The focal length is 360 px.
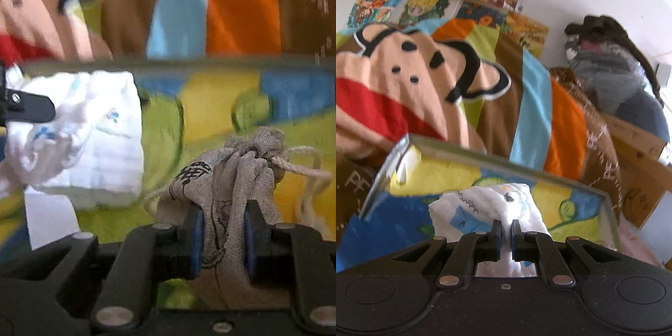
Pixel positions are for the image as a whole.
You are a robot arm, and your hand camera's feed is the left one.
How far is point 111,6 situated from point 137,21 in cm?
4.3

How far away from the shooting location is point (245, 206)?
12.4 cm

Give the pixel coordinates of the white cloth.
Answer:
[85,141]

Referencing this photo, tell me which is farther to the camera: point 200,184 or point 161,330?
point 200,184

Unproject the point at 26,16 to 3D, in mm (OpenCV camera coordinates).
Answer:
(-190, -188, 419)

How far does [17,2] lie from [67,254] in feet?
1.48

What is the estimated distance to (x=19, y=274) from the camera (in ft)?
0.25

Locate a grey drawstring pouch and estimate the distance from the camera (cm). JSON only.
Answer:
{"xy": [233, 166], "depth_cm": 13.7}

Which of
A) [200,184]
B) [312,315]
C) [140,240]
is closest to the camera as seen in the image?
[312,315]

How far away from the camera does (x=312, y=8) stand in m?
0.34

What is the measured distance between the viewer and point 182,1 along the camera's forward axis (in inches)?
15.13

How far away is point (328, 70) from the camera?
0.32m

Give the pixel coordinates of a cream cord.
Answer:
(304, 155)

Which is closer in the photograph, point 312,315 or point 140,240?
point 312,315

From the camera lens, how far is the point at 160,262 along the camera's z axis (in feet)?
0.30

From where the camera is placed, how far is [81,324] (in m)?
0.06

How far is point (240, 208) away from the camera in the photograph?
0.12m

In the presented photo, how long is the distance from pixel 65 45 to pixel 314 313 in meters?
0.42

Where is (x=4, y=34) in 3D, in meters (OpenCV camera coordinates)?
(-0.221, -0.167, 0.425)

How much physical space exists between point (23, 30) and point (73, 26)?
73 mm
